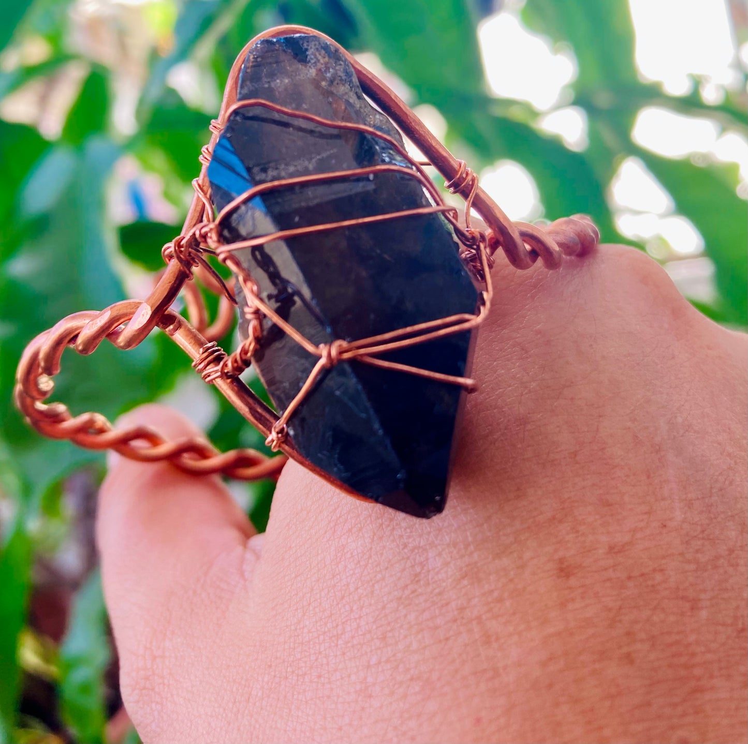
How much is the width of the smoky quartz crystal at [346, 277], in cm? 2.3
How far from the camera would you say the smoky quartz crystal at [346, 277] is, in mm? 99
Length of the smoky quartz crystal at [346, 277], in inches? 2.0
